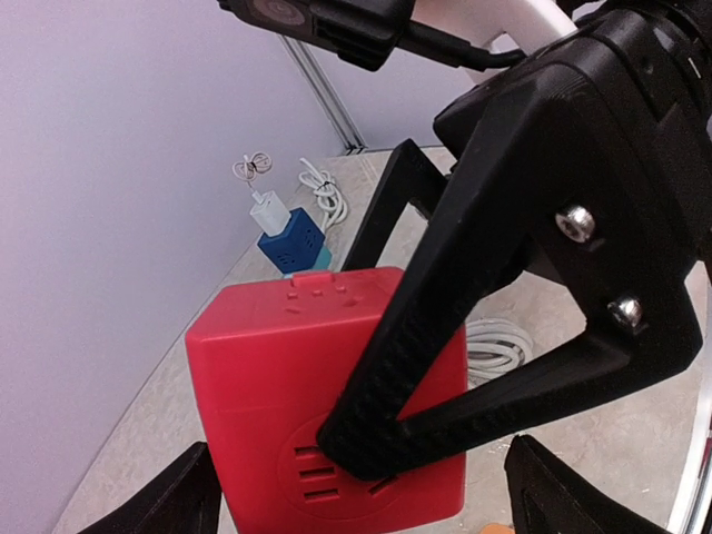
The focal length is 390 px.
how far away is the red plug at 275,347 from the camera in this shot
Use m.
I'd estimate 0.071 m.

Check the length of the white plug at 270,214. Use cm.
6.2 cm.

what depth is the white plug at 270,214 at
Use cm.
Around 48.8 cm.

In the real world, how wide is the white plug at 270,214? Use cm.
4.2 cm wide.

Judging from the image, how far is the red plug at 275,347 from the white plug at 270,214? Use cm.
roughly 43.5 cm

